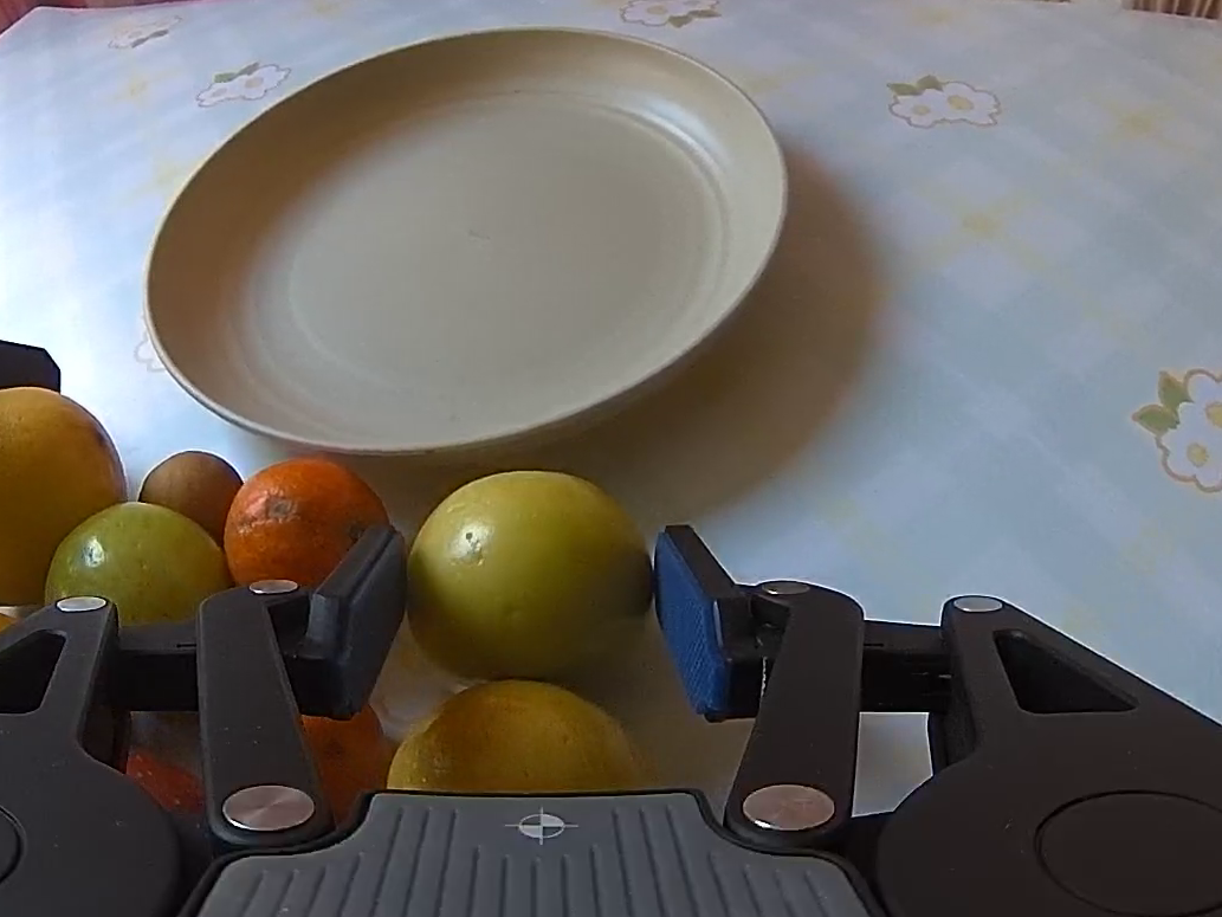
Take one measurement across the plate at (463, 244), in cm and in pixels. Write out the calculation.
Physical span ≈ 19.1 cm
Edges: (148, 319), (783, 165)
Apparent span = √((783 − 148)² + (319 − 165)²) = 653 px
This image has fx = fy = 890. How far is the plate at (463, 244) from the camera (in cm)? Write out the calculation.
Depth = focal length × physical span / apparent span = 890 × 19.1 / 653 = 26.0 cm
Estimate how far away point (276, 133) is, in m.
0.31
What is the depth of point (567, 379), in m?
0.23
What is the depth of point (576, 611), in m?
0.13
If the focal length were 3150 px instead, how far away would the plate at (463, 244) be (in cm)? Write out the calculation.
Depth = focal length × physical span / apparent span = 3150 × 19.1 / 653 = 92.1 cm
